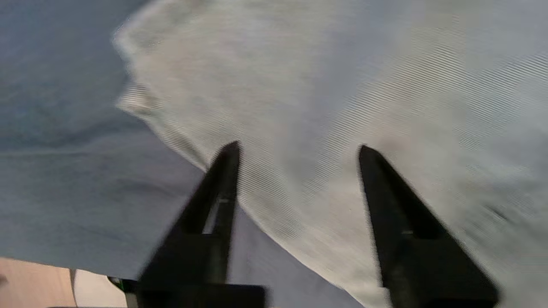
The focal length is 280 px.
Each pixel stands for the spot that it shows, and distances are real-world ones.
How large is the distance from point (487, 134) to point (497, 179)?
0.04 metres

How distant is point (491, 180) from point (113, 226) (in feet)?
1.01

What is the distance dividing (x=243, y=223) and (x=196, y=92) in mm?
121

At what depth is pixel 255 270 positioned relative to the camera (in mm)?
269

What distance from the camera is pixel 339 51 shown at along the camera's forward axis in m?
0.16

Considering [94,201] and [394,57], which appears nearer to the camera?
[394,57]

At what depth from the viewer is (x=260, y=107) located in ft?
0.56

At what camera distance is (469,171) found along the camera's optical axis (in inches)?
7.14

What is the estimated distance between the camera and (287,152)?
7.10 inches

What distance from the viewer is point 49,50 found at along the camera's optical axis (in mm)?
181

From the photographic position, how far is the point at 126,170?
0.729 ft

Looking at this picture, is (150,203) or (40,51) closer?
(40,51)

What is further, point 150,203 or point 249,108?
point 150,203

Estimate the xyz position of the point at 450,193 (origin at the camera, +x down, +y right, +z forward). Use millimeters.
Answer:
(26, 122, 190)

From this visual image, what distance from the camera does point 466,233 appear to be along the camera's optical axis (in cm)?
19.8

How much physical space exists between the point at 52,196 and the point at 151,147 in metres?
0.12

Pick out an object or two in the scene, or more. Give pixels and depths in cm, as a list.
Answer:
- garment (342, 86): 16.3 cm

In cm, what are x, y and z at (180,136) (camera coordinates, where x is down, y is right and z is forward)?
(-1.3, -6.5, 18.9)
